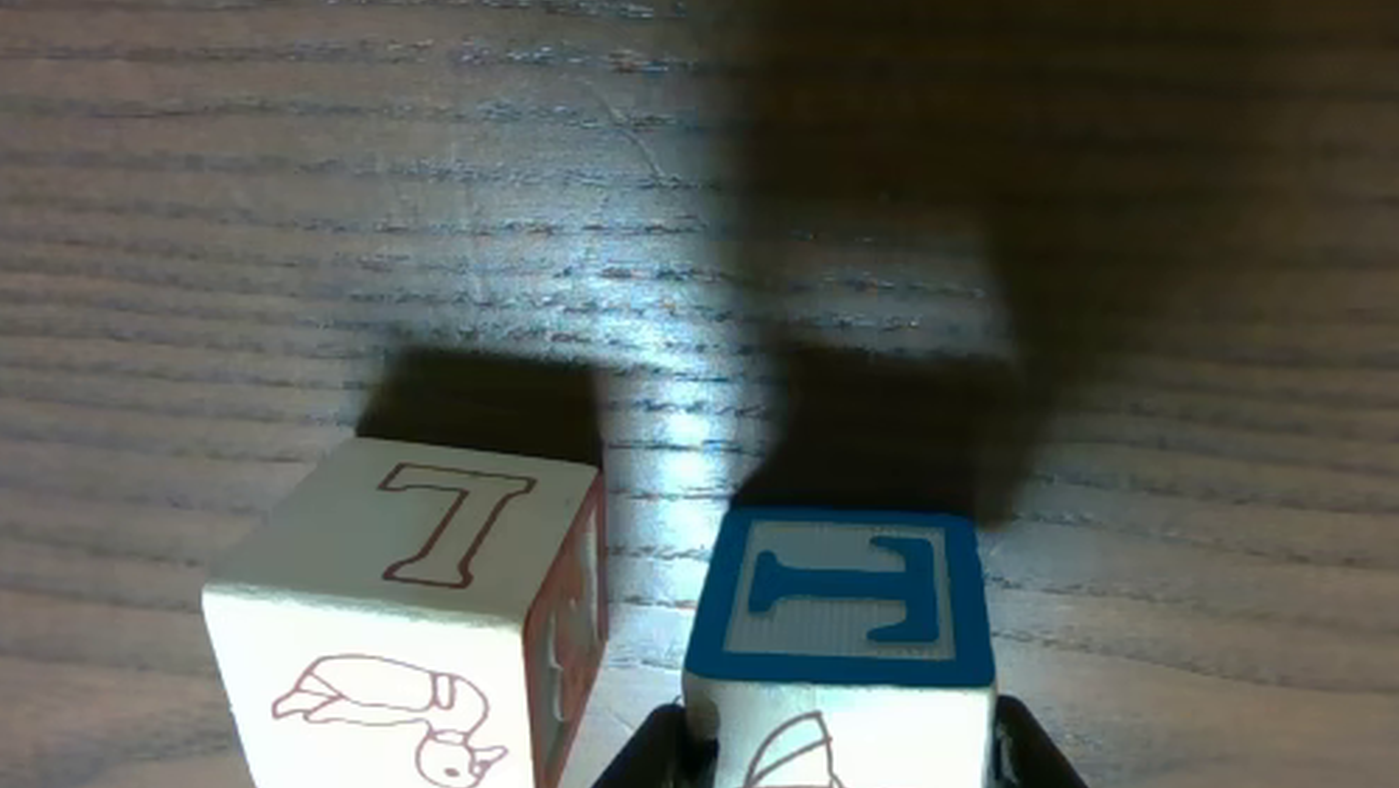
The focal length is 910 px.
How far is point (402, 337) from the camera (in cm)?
10.2
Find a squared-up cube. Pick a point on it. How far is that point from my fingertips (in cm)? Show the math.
Where the fingertips would meet: at (822, 784), depth ≈ 9.5 cm
Squared-up cube: at (405, 618), depth ≈ 8.5 cm
Ahead = object depth - fingertip depth = 8.5 - 9.5 = -1.0 cm
Right of the fingertips ≈ -3.9 cm
Down from the fingertips ≈ -1.9 cm
Straight-line distance = √(ahead² + right² + down²) = √((-1.0)² + (-3.9)² + (-1.9)²) = 4.5 cm
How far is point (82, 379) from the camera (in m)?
0.11
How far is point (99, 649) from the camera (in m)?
0.13
